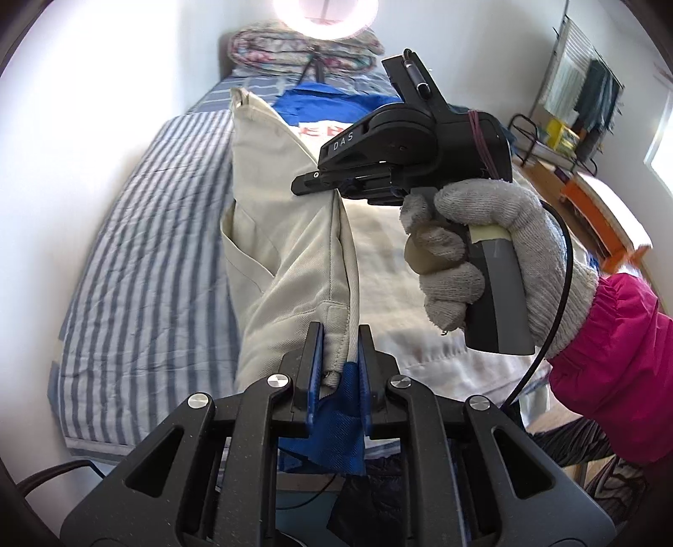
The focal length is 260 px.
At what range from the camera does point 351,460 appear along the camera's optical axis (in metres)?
0.084

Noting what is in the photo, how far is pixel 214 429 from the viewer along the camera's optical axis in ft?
0.198

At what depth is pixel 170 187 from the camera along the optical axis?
0.338 metres

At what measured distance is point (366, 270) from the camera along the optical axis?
0.265 m

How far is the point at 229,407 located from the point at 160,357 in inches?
7.24

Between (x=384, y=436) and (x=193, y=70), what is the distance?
1.012m

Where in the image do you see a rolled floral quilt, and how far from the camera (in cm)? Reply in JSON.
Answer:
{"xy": [303, 46], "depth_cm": 87.1}

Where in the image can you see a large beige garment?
(290, 252)

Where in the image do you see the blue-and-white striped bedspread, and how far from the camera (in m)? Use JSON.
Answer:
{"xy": [139, 274], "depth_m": 0.239}

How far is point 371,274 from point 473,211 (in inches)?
6.30

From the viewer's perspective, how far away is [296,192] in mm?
184

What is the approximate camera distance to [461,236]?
119mm

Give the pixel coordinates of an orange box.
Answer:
[606,219]

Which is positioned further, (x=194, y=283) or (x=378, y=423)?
(x=194, y=283)

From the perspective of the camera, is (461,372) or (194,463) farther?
(461,372)

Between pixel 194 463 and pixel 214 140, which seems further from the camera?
pixel 214 140

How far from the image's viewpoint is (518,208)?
96 mm

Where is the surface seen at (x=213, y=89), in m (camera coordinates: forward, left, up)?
(0.827, 0.537, 0.760)

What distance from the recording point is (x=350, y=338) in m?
0.117

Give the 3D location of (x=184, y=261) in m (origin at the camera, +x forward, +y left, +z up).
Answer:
(0.259, 0.175, 0.005)

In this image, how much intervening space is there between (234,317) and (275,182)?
0.425 ft
